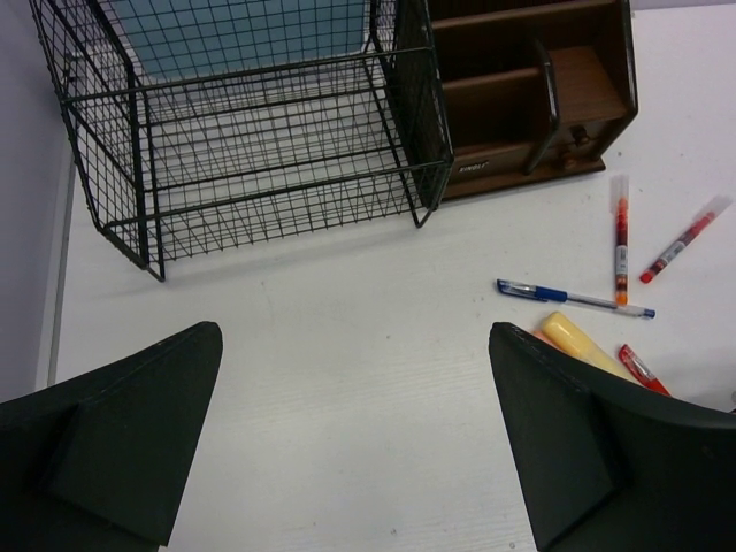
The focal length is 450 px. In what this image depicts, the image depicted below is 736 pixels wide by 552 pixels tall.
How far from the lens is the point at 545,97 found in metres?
0.377

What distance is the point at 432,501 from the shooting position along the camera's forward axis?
0.355 m

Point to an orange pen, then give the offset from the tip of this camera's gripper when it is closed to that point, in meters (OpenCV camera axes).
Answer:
[622,237], offset (0.253, -0.060, 0.289)

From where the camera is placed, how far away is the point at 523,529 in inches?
13.78

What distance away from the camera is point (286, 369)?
1.272 ft

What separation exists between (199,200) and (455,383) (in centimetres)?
30.0

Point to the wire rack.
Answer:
(253, 150)

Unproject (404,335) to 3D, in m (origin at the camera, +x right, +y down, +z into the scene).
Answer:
(0.029, 0.048, 0.402)

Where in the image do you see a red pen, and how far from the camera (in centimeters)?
(683, 240), 44.0 centimeters

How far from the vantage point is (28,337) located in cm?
39.7

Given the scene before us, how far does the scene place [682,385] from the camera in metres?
0.395

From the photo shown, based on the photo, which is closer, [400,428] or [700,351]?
[400,428]

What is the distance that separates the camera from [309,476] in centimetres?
35.8

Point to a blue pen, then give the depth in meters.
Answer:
(575, 298), 0.417 meters

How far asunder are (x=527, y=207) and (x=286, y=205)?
241 mm

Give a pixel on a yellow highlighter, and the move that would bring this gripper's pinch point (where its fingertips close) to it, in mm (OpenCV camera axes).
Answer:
(580, 344), offset (187, 38, 238)

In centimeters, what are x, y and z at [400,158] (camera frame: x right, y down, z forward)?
(3.0, -12.7, 46.3)

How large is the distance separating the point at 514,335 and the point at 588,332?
1.067ft

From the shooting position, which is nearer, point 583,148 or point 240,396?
point 240,396

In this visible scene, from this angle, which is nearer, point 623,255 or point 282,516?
point 282,516

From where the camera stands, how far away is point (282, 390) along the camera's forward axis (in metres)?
0.381

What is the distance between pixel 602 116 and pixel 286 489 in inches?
16.18
